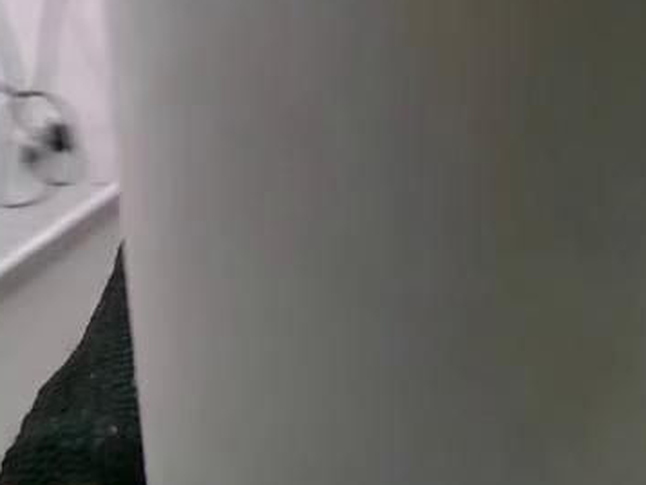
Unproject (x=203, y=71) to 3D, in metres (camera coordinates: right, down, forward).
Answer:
(-0.007, -0.011, 0.044)

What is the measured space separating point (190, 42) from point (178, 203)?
1.1 centimetres

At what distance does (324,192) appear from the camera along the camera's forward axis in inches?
1.73

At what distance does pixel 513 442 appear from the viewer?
49 mm

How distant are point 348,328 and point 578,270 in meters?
0.014

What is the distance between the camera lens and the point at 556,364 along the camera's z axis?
47mm

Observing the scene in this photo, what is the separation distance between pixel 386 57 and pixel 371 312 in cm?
1.6

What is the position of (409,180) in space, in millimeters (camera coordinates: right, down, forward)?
(5, -4, 43)

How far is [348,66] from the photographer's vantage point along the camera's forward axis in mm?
41

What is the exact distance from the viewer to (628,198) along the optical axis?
43mm

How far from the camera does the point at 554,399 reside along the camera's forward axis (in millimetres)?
48

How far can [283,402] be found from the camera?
1.96 inches

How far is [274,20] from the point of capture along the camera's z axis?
0.135 feet

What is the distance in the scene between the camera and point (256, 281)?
0.155ft

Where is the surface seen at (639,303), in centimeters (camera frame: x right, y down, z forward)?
(1.9, 0.4, 4.6)
